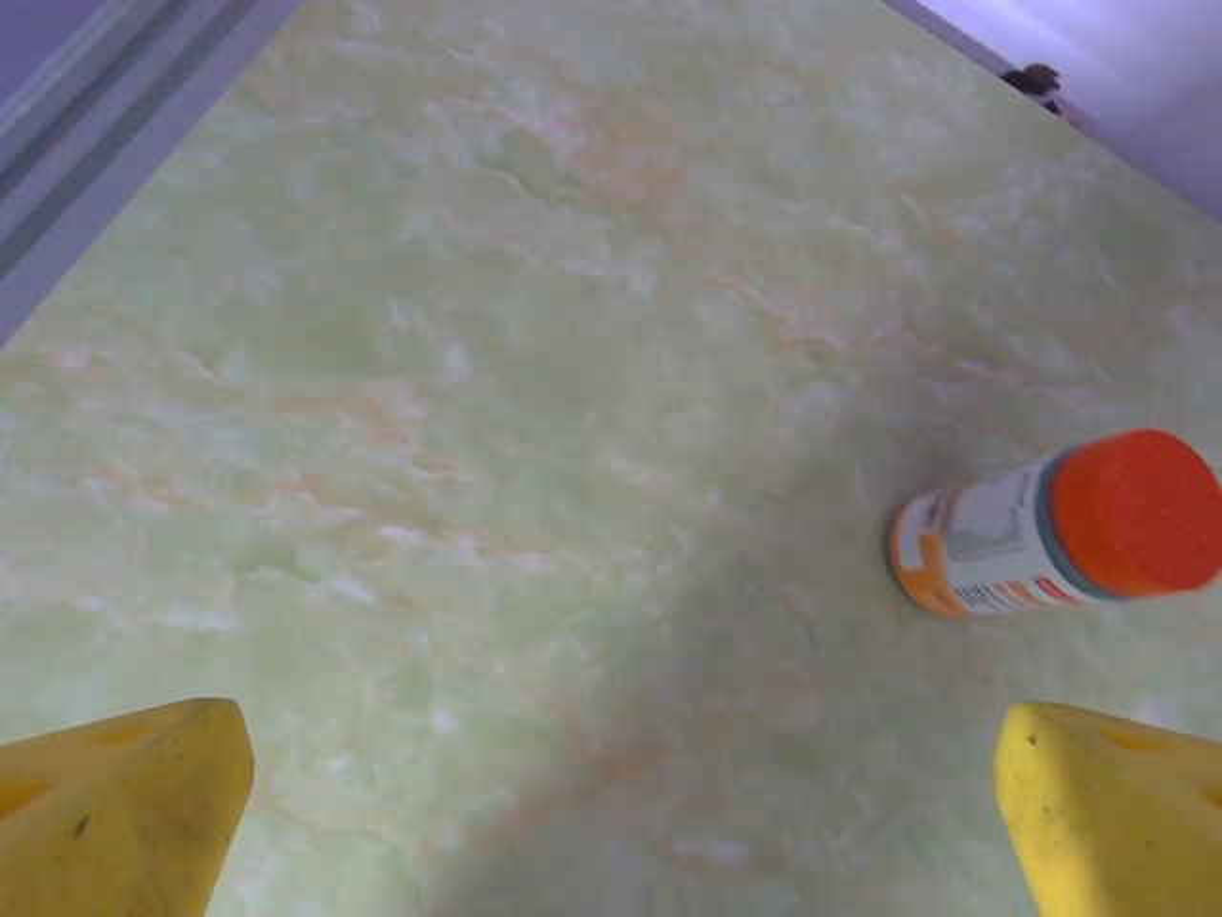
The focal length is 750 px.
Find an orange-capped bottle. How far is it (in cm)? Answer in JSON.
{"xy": [1110, 520], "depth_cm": 22.2}
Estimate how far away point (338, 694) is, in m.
0.249
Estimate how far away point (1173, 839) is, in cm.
6.6
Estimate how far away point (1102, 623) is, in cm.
34.4
